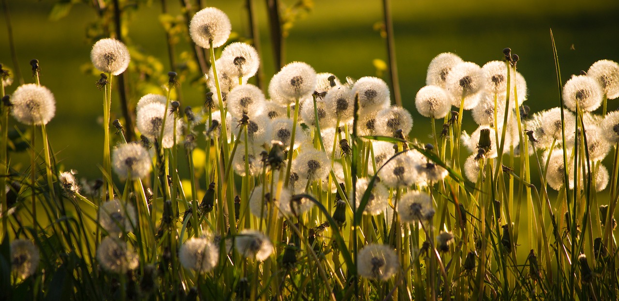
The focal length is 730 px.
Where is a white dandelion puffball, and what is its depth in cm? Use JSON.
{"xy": [464, 84], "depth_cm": 71.1}
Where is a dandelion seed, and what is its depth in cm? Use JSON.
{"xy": [33, 104], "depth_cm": 65.6}
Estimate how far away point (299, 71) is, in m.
0.687
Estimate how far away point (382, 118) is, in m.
0.710
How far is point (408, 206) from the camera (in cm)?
61.7
